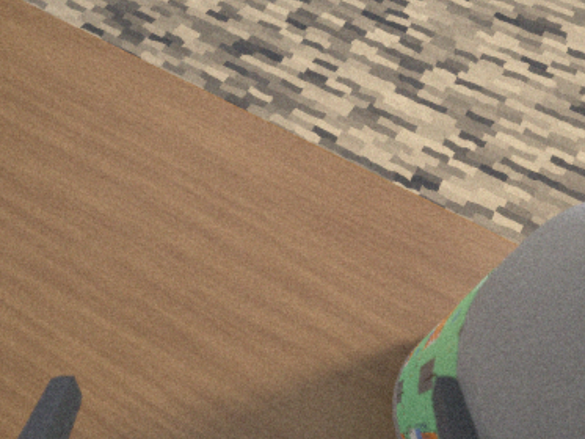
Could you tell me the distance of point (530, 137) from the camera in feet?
3.658

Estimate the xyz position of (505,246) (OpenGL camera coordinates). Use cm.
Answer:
(9.6, -1.2, -24.4)

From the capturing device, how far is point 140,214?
0.260 m

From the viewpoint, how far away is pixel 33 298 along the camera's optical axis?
0.814 feet

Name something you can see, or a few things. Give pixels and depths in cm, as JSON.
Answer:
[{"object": "bottle", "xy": [581, 355], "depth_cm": 7.7}]

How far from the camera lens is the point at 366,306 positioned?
23.8 centimetres

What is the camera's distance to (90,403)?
0.757 ft

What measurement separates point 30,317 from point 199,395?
8.3 centimetres

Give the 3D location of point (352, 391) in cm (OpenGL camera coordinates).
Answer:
(2.4, -7.0, -22.6)

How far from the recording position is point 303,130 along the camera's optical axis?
3.774 feet

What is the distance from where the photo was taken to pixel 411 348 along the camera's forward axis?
0.231m

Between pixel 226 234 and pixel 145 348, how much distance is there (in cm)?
6.0

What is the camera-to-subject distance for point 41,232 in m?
0.259
